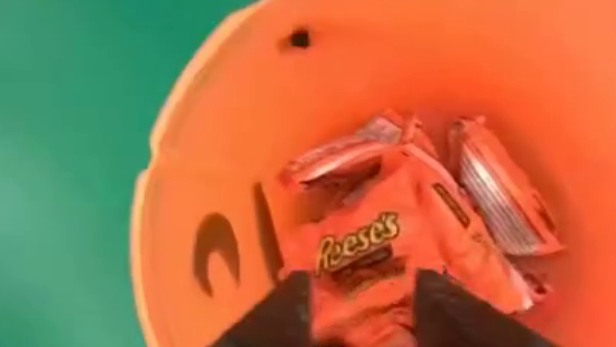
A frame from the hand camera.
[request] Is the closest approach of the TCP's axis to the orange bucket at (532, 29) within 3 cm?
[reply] No
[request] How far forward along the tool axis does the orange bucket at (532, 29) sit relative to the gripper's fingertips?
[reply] 7.4 cm
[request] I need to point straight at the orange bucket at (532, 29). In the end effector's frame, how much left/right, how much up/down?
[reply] Right: 5.8 cm, then up: 5.3 cm
